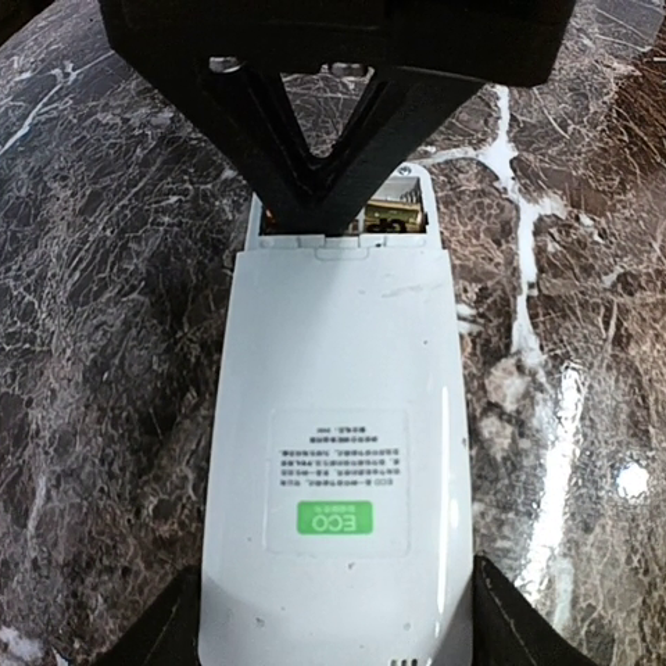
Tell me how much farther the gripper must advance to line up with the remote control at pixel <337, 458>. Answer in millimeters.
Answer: Still 13 millimeters.
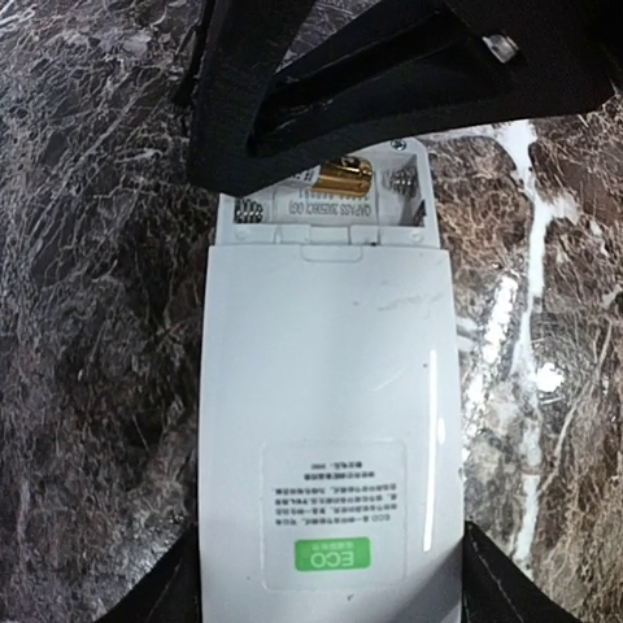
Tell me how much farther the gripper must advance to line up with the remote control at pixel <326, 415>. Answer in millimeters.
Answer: Still 9 millimeters.
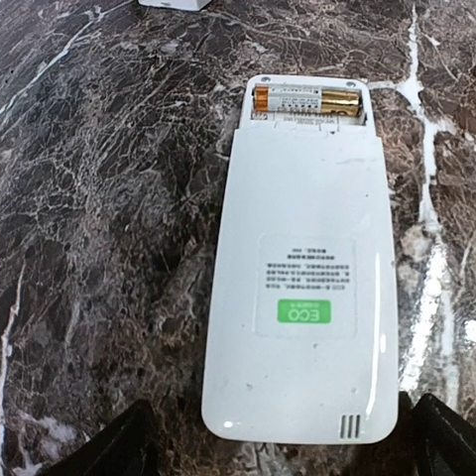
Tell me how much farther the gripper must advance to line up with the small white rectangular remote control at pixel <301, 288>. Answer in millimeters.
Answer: Still 19 millimeters.
